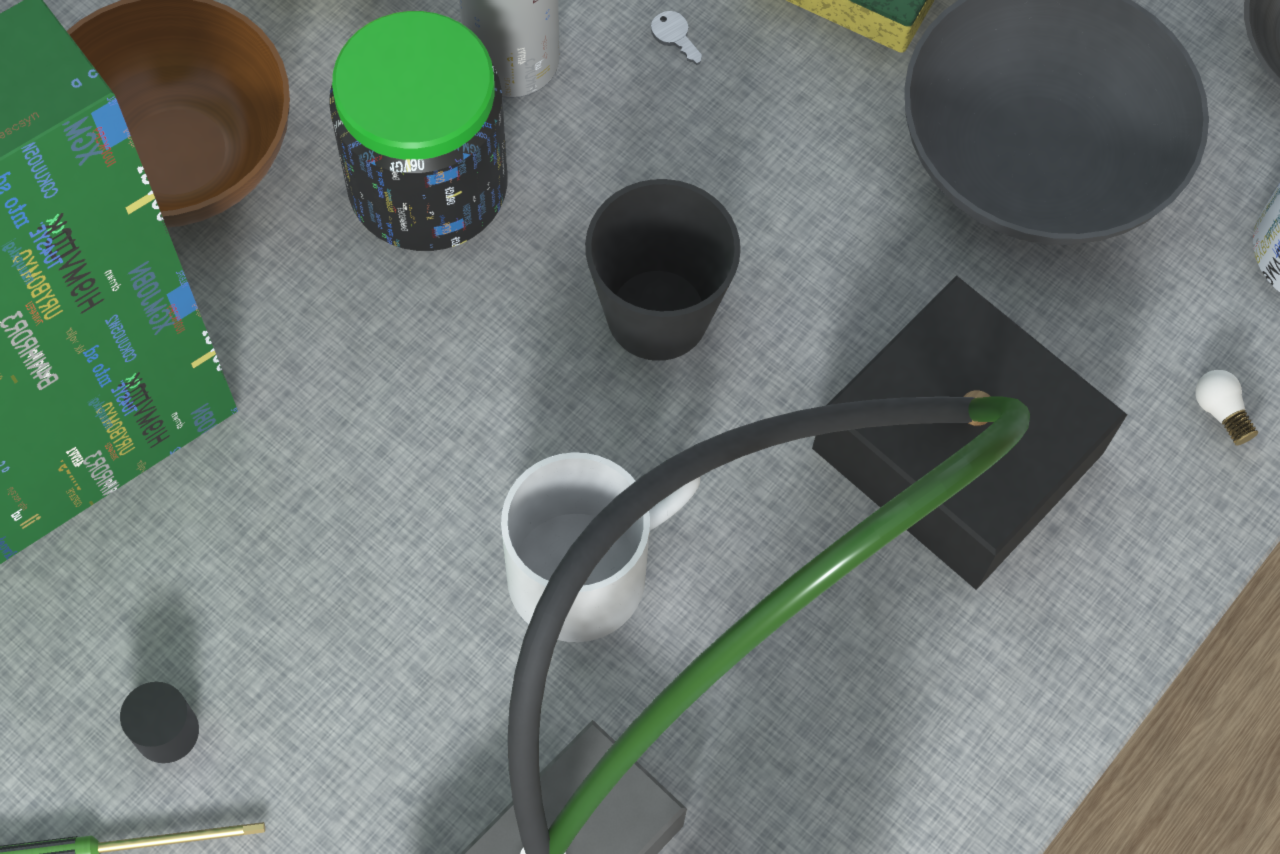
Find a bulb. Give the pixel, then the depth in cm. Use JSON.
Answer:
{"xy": [1225, 404], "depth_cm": 105.9}

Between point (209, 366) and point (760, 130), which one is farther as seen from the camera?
point (760, 130)

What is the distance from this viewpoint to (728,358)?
108.3 centimetres

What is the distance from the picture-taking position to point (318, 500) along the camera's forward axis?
1.046 m

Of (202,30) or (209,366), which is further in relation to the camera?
(202,30)

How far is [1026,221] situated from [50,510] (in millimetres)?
533

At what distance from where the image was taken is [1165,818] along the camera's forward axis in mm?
1779

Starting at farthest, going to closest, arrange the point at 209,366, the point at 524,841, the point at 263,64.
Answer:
the point at 263,64
the point at 209,366
the point at 524,841

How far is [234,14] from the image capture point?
1.095 metres

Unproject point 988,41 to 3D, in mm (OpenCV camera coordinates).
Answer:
(194, -215, 1141)

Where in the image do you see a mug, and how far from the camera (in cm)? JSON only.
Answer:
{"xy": [555, 524], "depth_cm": 104.0}

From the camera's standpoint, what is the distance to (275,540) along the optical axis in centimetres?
103.7

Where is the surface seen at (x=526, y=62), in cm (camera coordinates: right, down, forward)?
(-6.1, -19.7, 110.8)

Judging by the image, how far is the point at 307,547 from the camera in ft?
3.398

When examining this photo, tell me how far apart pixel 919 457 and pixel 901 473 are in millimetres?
12

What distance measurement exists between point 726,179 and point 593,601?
0.280 m

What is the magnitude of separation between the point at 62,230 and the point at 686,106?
1.371 ft

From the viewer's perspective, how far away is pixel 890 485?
3.345 feet

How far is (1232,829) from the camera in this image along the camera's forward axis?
1.777m
